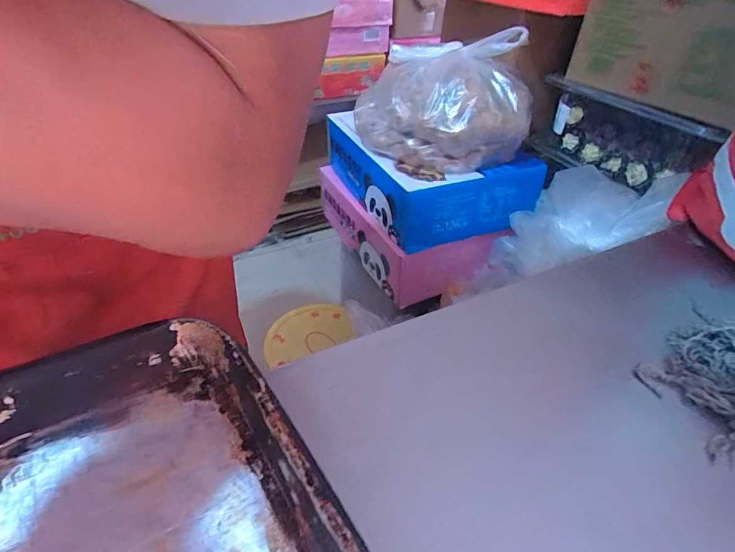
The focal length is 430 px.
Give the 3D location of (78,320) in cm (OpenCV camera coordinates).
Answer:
(-27.0, 4.1, 40.5)

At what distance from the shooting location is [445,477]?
0.76 metres

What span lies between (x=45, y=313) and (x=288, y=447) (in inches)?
12.36

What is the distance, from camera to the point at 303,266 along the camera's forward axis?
173.2 cm

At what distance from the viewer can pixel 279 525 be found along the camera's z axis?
214mm

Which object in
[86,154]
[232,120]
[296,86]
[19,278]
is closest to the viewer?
[86,154]

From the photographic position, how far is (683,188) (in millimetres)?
468

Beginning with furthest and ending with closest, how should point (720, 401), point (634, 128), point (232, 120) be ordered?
point (634, 128)
point (720, 401)
point (232, 120)

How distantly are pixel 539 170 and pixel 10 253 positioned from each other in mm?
703

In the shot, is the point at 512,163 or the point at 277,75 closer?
the point at 277,75

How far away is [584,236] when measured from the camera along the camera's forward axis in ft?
1.79

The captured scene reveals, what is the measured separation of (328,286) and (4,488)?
4.736ft

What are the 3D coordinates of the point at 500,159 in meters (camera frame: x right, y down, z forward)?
(0.223, -0.196, 0.728)

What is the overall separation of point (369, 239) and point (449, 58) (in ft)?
1.14

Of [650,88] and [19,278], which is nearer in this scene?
[19,278]

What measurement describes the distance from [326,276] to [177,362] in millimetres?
1396

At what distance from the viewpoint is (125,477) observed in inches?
8.79

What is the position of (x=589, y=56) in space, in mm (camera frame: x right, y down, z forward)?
(350, -346, 685)

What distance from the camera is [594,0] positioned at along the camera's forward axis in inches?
27.29

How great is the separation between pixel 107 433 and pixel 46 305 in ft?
0.69

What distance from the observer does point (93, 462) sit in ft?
0.75

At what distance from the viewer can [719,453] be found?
0.871ft
